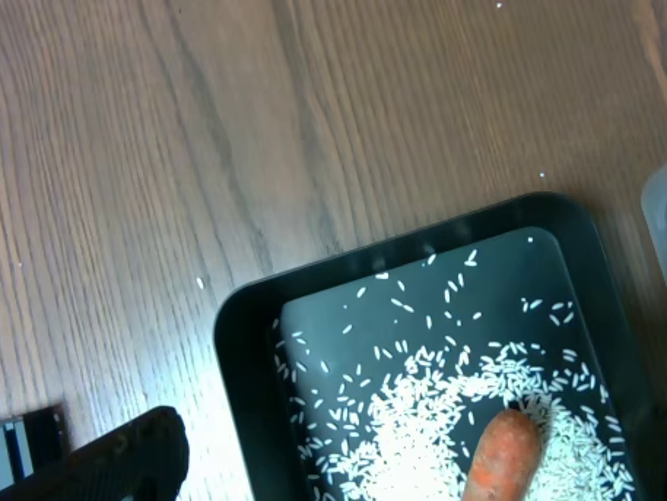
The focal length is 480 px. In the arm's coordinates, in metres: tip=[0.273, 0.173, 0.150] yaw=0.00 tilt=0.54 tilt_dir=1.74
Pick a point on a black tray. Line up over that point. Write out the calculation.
Black tray: at (247, 336)
Where the gripper would land: (431, 349)
Error right in the image ≈ -0.097 m
Error up in the image ≈ 0.006 m
Image right, in the arm's axes = (cos(yaw), sin(yaw)) = (cos(0.00), sin(0.00)) = (1.000, 0.000)
Image up, in the arm's axes = (-sin(yaw), cos(yaw)) = (0.000, 1.000)
Move = error right · image right + error up · image up = -0.097 · (1.000, 0.000) + 0.006 · (0.000, 1.000) = (-0.097, 0.006) m
New position = tip + move = (0.273, 0.173) + (-0.097, 0.006) = (0.176, 0.179) m
Length of the move = √((-0.097)² + 0.006²) = 0.097 m
Lined up before moving (within 0.02 m)? 0.097 ≥ 0.02, so no
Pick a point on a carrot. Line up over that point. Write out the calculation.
Carrot: at (501, 465)
Where the gripper would land: (431, 349)
Error right in the image ≈ 0.034 m
Error up in the image ≈ -0.051 m
Image right, in the arm's axes = (cos(yaw), sin(yaw)) = (cos(0.00), sin(0.00)) = (1.000, 0.000)
Image up, in the arm's axes = (-sin(yaw), cos(yaw)) = (0.000, 1.000)
Move = error right · image right + error up · image up = 0.034 · (1.000, 0.000) + (-0.051) · (0.000, 1.000) = (0.034, -0.051) m
New position = tip + move = (0.273, 0.173) + (0.034, -0.051) = (0.307, 0.122) m
Length of the move = √(0.034² + (-0.051)²) = 0.061 m
Lined up before moving (within 0.02 m)? 0.061 ≥ 0.02, so no
